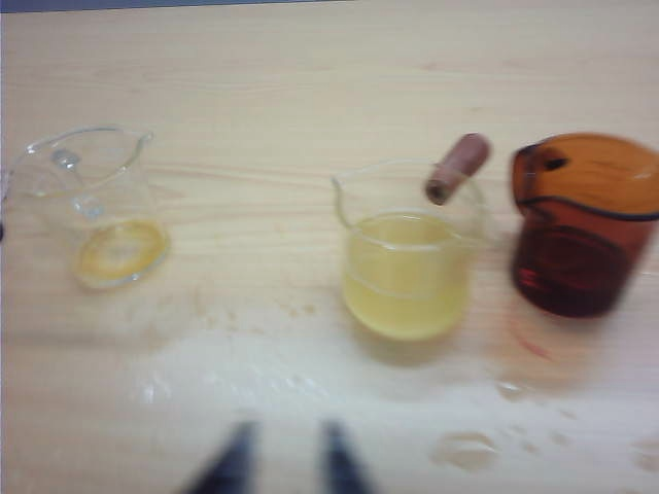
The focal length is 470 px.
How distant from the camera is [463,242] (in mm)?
254

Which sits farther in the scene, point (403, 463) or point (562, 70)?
point (562, 70)

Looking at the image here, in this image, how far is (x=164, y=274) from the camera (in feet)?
0.822

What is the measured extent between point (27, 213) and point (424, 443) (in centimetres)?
27.7

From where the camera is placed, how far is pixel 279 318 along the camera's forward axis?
0.224 metres

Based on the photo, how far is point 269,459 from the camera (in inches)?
6.86

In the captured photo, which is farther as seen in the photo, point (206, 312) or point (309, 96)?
point (309, 96)

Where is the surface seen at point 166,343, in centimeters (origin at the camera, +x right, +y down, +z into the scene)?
(-7.8, 4.5, 21.7)

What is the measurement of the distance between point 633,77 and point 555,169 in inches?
9.97

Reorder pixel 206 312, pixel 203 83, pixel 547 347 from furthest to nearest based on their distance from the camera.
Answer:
pixel 203 83 → pixel 206 312 → pixel 547 347

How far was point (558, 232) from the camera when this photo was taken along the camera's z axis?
18.9cm

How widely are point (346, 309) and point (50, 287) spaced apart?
0.157 meters

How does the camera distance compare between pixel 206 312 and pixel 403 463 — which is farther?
pixel 206 312

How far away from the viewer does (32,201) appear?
1.014 ft

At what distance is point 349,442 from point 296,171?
0.190 m

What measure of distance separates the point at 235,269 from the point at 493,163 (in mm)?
182

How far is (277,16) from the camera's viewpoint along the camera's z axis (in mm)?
556

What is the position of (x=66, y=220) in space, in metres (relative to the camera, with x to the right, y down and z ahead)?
(-0.166, -0.015, 0.291)

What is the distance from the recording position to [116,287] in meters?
0.245

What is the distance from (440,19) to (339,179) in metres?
0.317

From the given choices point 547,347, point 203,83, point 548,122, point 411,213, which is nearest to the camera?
point 547,347

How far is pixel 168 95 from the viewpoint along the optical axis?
1.368 ft

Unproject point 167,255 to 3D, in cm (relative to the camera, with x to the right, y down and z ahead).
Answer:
(-9.4, 0.6, 26.1)
